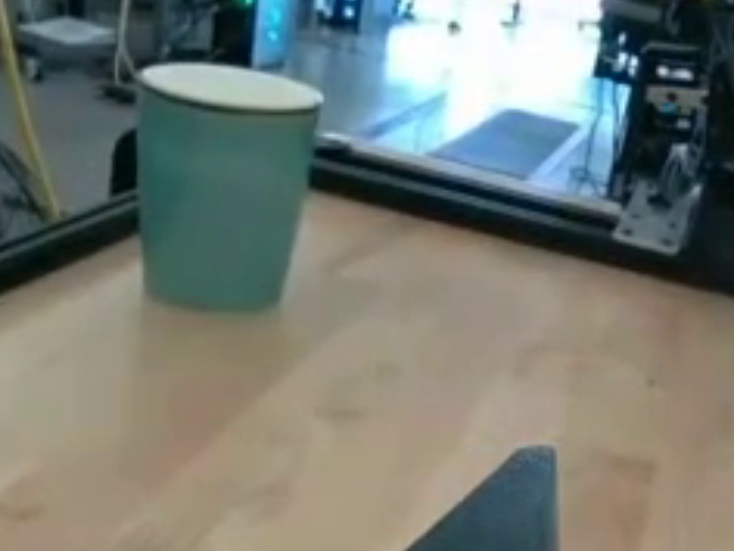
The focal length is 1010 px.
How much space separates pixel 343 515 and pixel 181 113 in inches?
8.83

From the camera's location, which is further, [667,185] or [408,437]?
[667,185]

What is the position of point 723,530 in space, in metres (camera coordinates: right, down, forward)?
(0.155, 0.111, 0.416)

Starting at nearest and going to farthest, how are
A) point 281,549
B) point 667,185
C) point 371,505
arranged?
1. point 281,549
2. point 371,505
3. point 667,185

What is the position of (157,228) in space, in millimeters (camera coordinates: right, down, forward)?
(-105, -24, 556)

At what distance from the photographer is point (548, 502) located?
3.52 inches

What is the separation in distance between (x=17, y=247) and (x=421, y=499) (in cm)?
27.6

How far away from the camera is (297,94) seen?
1.825ft

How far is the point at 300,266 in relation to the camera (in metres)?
0.65

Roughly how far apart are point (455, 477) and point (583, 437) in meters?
0.08

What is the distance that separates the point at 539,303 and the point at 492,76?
423.2cm

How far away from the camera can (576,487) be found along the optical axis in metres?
0.44

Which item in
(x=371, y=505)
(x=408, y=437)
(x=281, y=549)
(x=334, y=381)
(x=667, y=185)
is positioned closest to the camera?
(x=281, y=549)

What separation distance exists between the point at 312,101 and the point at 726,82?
0.23 meters

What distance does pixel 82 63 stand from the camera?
4.91 m

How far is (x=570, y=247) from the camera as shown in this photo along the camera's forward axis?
29.11 inches

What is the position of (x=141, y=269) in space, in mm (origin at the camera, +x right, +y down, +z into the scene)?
(-123, -3, 606)

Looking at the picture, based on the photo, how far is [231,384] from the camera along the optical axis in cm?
49.2

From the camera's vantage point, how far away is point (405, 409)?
488mm

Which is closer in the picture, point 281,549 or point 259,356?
point 281,549

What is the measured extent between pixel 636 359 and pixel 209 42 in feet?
15.56

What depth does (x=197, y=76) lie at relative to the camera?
0.56 m
